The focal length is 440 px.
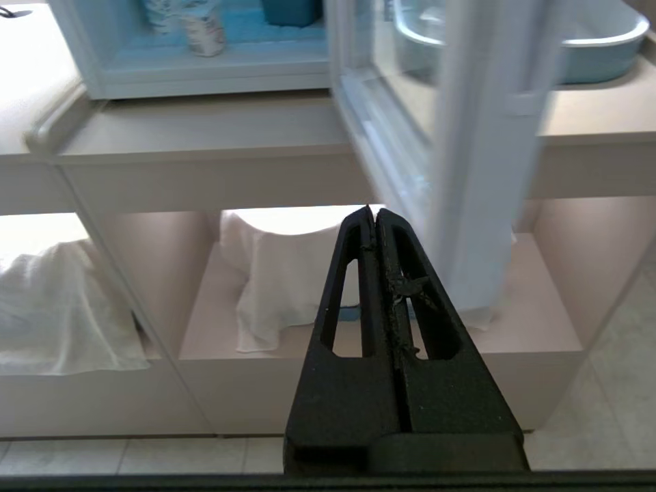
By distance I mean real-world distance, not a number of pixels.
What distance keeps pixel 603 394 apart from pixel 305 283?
0.935 meters

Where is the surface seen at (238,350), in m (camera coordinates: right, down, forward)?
(-0.184, 0.214, 0.917)

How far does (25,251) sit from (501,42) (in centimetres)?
96.1

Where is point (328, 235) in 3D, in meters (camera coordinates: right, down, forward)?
(0.000, -0.019, 0.799)

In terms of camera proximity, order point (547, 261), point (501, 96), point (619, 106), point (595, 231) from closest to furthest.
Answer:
point (501, 96)
point (619, 106)
point (595, 231)
point (547, 261)

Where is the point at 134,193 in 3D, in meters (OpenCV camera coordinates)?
(-0.258, -0.069, 0.597)

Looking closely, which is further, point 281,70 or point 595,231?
point 595,231

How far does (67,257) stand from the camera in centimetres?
85.5

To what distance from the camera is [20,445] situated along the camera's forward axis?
1.197 m

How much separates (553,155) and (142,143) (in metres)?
0.508

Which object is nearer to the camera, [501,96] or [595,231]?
[501,96]

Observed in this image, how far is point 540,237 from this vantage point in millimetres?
1047

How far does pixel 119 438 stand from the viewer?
1.188m

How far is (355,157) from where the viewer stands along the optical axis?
1.796ft

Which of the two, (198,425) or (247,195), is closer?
(247,195)

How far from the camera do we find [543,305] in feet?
3.080

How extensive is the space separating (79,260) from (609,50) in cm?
93.2

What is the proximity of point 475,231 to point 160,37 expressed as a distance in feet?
1.979

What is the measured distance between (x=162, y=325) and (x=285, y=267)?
10.17 inches

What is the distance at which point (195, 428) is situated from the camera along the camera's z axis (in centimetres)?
113.3

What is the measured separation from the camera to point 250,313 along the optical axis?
2.970 feet

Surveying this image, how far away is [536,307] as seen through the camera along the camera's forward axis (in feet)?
3.073

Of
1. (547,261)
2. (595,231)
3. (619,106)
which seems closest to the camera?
(619,106)
